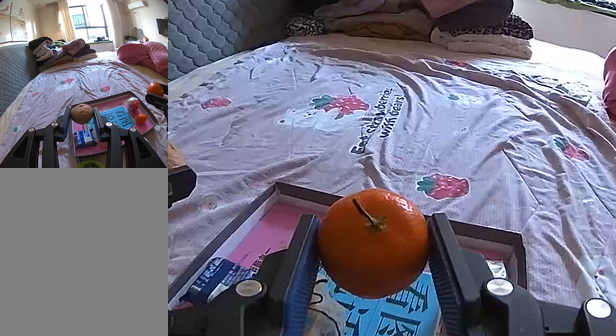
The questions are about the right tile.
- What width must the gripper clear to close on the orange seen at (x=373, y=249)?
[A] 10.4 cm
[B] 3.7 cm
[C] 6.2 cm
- [B]
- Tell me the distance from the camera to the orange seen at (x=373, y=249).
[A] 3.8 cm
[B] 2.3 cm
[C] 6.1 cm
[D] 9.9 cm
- [D]
